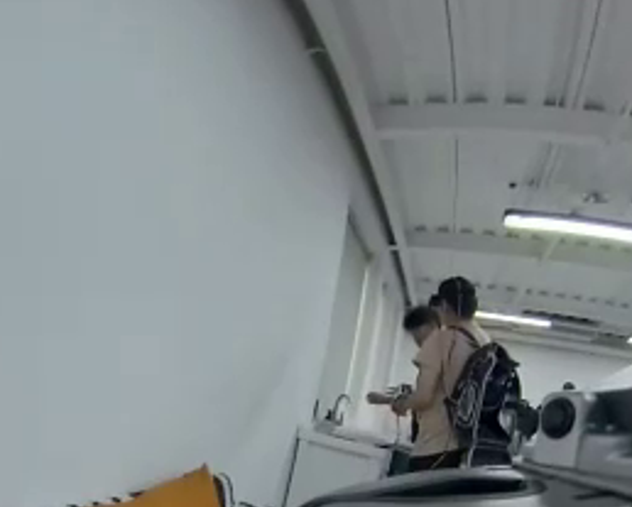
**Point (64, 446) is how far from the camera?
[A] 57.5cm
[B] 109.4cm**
A

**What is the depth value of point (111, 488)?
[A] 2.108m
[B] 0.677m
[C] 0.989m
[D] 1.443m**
B

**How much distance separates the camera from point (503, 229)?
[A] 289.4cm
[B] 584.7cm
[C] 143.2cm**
A

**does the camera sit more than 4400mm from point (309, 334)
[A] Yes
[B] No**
B

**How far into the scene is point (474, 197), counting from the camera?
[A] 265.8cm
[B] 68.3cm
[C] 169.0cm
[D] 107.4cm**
A

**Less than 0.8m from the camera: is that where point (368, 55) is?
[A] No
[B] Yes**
A

